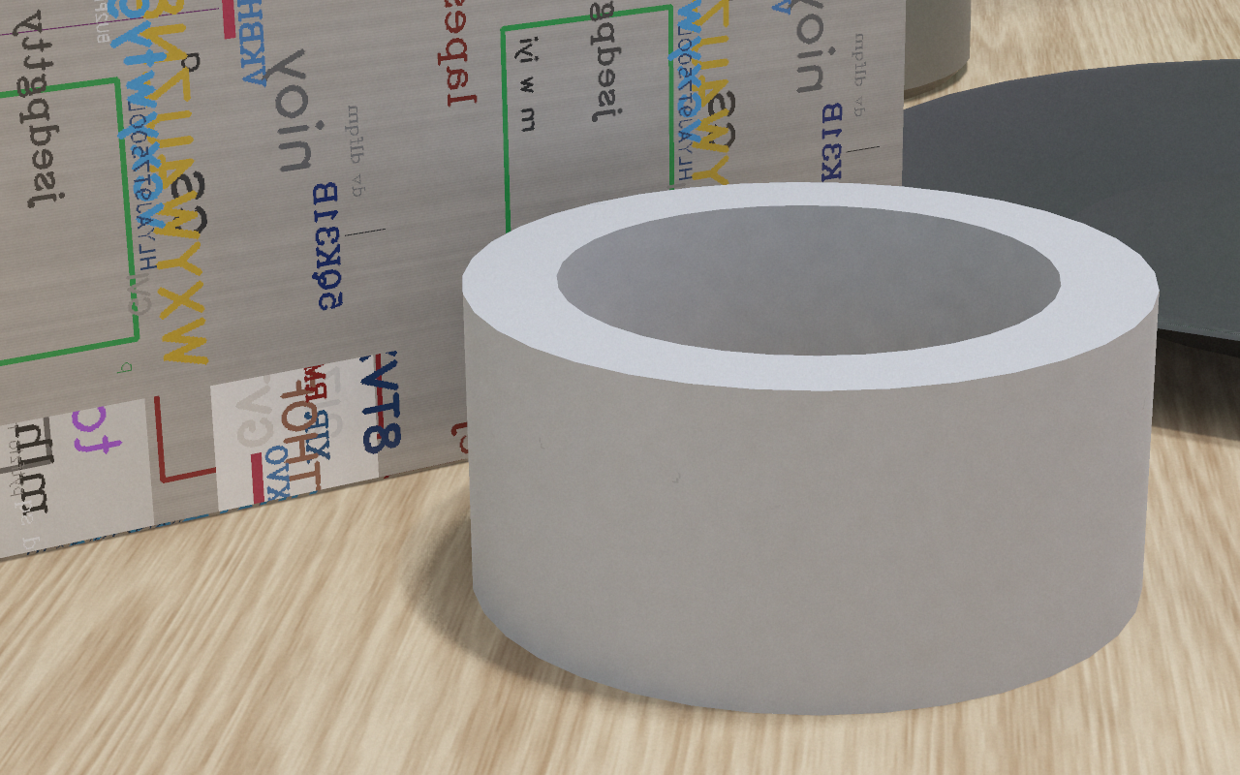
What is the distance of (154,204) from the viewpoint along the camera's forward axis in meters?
0.427

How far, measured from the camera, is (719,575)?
373mm

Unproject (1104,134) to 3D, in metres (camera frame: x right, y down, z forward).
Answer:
(0.113, -0.059, 0.634)

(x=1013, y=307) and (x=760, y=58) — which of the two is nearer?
(x=1013, y=307)

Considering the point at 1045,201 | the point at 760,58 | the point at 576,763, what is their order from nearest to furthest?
the point at 576,763
the point at 760,58
the point at 1045,201

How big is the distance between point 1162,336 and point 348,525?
17.3 centimetres

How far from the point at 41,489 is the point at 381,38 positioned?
9.1cm

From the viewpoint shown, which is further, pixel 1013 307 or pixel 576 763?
pixel 1013 307

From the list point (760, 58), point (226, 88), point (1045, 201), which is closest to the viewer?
point (226, 88)

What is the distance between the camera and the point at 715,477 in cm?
36.8

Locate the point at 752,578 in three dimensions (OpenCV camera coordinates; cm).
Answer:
(1.8, 2.6, 37.1)

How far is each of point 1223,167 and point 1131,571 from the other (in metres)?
0.248

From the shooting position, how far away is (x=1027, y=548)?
1.239 ft

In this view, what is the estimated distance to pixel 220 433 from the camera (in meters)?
0.444

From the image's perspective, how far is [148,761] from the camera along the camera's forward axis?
0.367 metres

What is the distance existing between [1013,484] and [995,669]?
28 millimetres

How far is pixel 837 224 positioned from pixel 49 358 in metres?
0.129

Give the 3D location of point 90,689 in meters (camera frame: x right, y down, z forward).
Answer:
(-0.076, 0.043, 0.388)

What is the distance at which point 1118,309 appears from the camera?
0.392 meters

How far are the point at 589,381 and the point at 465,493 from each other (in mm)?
89

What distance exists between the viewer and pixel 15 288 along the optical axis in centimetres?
41.9

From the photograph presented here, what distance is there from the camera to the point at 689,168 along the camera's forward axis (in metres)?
0.476
